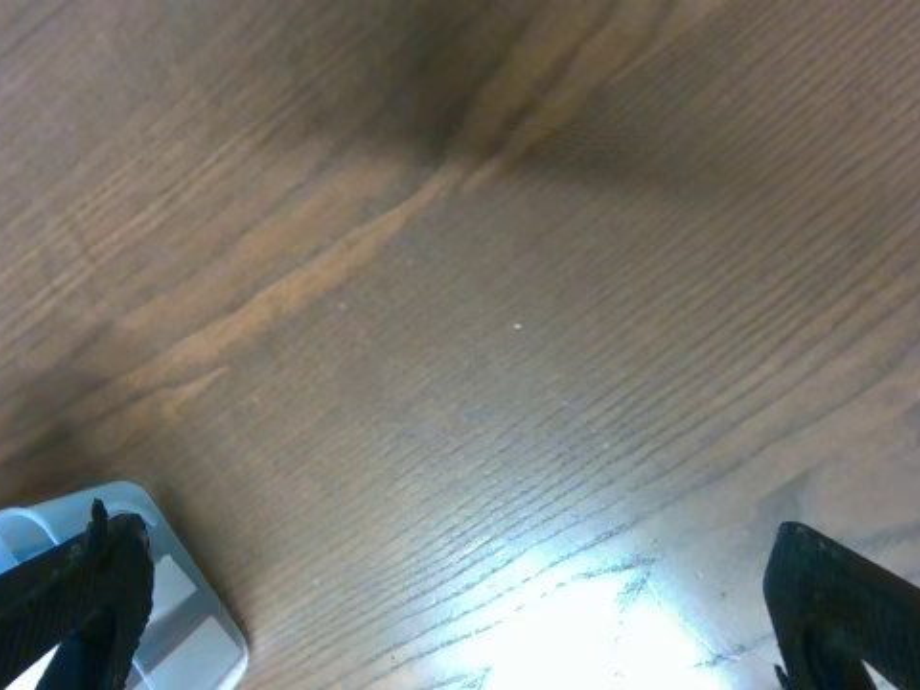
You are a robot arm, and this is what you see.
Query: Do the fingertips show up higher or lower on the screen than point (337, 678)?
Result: The fingertips are higher in the picture.
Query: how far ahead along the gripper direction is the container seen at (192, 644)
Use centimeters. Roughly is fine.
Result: About 12 centimeters.
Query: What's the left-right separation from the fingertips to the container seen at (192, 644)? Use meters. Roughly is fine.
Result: That's 0.12 meters left.
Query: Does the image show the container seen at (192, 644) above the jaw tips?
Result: No.
